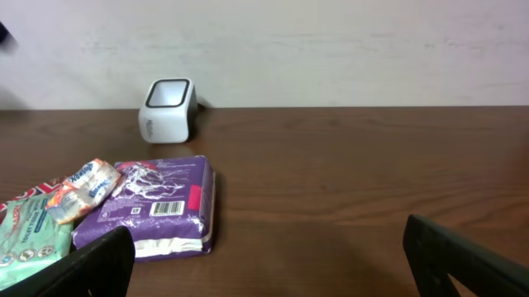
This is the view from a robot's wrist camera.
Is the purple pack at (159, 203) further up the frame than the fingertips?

yes

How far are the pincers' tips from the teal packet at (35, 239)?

roughly 11.7 inches

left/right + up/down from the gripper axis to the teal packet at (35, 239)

9.2 inches left; 5.0 inches down

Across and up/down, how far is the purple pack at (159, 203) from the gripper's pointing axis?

4.2 inches left; 3.7 inches down

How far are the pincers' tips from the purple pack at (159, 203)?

roughly 8.2 inches

